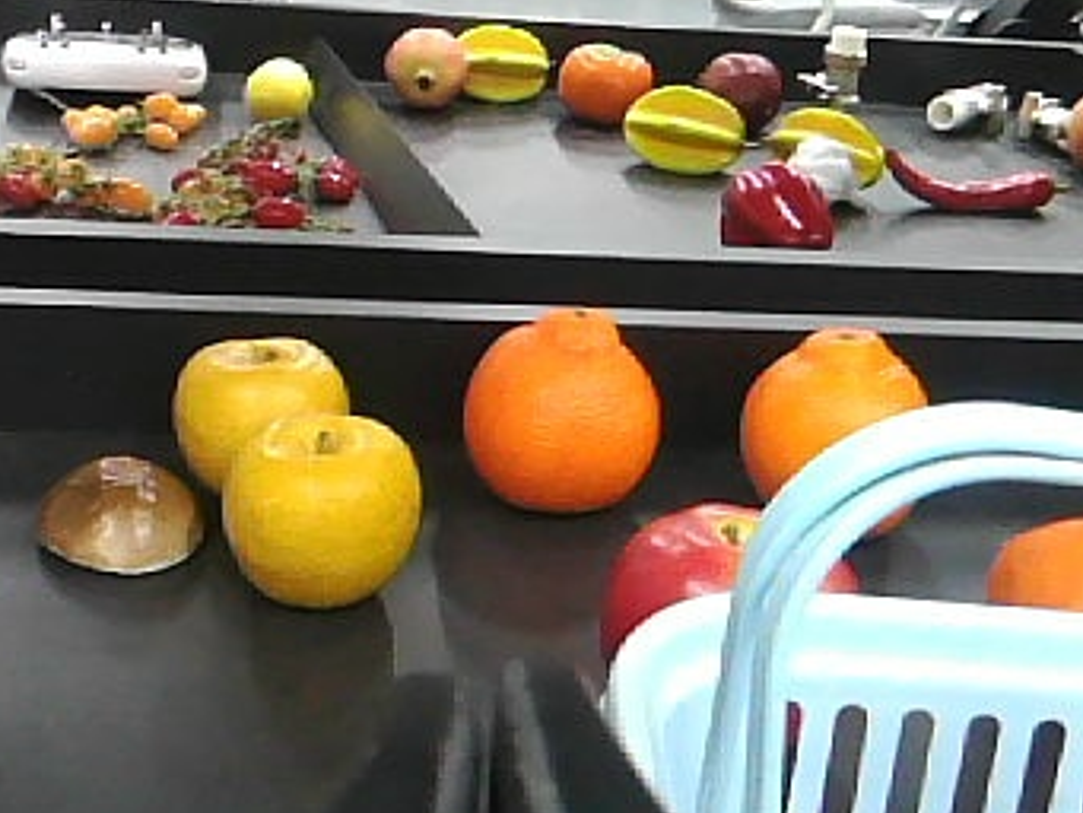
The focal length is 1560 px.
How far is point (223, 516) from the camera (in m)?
0.73
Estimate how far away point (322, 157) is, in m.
1.31
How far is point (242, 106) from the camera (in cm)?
144.3
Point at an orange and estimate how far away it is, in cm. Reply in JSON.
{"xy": [563, 401], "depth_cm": 72.5}
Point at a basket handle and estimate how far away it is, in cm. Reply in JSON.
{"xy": [928, 449], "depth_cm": 24.6}
